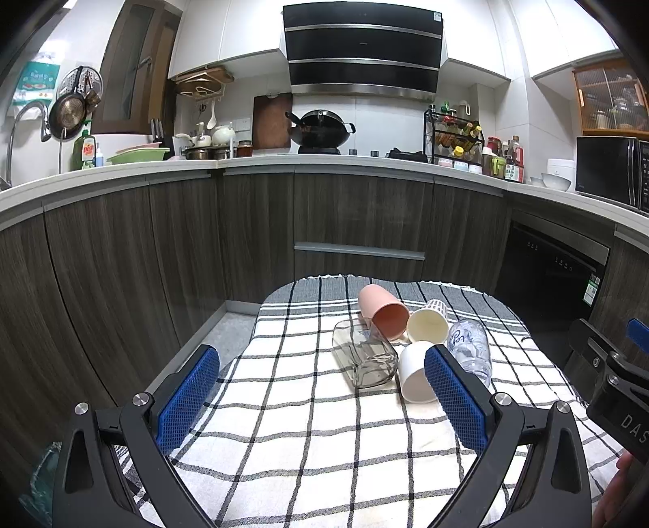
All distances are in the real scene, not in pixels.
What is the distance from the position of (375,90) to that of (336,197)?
844 mm

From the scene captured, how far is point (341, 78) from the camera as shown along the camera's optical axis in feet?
3.675

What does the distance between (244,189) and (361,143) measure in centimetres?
82.2

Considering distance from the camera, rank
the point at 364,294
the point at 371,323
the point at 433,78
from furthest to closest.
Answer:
the point at 433,78
the point at 364,294
the point at 371,323

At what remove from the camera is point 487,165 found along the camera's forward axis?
1.042 meters

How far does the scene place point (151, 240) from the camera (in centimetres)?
69.3

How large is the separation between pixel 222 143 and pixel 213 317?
1.066 m

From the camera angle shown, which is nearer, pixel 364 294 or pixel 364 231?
pixel 364 294

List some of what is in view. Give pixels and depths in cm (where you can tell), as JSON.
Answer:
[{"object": "clear printed plastic cup", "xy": [473, 345]}, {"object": "white cup", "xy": [414, 376], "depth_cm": 26.6}, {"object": "pink cup", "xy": [383, 312], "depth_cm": 41.8}, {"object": "patterned paper cup", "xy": [430, 321], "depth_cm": 37.5}, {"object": "clear square glass", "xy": [365, 353]}, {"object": "checked cloth", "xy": [304, 406], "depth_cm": 27.7}]

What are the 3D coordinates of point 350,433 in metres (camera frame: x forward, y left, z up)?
(0.241, -0.032, -0.178)

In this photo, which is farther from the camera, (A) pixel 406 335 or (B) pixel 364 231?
(B) pixel 364 231

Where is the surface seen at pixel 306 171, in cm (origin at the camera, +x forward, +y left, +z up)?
(98.3, 6.4, 43.9)

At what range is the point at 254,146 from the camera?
4.795ft

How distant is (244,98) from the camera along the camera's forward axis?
4.342 feet

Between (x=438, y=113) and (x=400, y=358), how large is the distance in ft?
4.689

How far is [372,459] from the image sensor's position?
0.677 feet

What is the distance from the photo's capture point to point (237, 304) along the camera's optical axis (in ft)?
4.277

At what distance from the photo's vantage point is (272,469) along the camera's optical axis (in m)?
0.190
